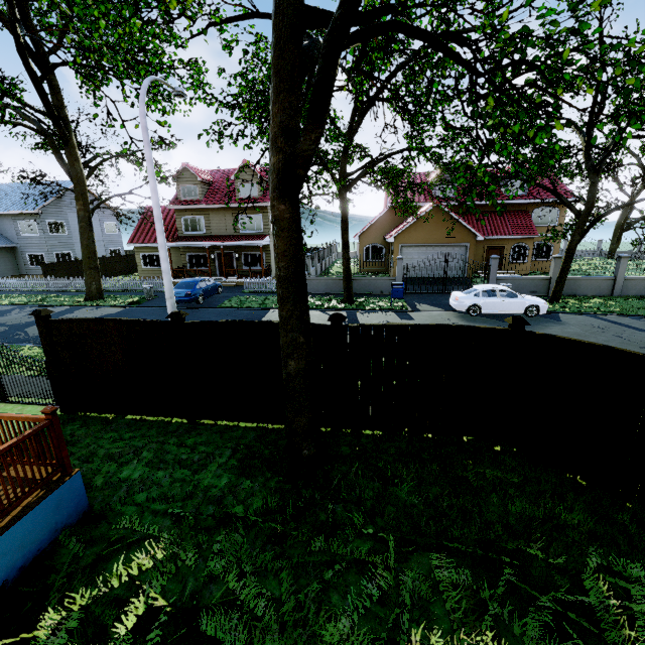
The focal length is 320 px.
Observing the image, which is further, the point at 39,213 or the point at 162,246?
the point at 39,213

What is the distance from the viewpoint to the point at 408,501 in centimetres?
513

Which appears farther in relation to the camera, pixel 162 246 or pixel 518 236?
pixel 518 236

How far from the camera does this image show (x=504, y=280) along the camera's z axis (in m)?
20.9

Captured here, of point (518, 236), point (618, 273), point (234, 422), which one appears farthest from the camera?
point (518, 236)

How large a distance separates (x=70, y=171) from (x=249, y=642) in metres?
25.1

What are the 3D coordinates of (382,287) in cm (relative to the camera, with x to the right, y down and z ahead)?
(408, -237, 2194)

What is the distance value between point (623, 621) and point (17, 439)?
7445 millimetres

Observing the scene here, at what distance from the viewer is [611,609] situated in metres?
3.73

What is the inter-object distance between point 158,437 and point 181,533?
2.77 metres

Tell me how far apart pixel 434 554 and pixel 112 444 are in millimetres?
6342

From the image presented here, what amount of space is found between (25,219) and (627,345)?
147 feet

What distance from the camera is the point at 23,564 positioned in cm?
408

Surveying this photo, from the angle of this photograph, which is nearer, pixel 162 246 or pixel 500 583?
pixel 500 583

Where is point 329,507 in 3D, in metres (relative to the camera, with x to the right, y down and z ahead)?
(0.10, 2.88, 5.03)

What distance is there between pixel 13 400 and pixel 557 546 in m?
12.4

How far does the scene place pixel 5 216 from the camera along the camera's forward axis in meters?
30.6

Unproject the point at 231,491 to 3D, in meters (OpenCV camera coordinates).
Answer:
(-1.53, 2.82, 5.39)

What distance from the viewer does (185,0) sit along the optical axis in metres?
6.06

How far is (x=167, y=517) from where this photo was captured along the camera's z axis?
16.1ft

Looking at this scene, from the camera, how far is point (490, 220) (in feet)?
93.0

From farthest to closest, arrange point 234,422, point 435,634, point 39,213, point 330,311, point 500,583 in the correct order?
point 39,213 > point 330,311 > point 234,422 > point 500,583 > point 435,634

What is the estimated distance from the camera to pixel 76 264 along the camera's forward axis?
28141mm
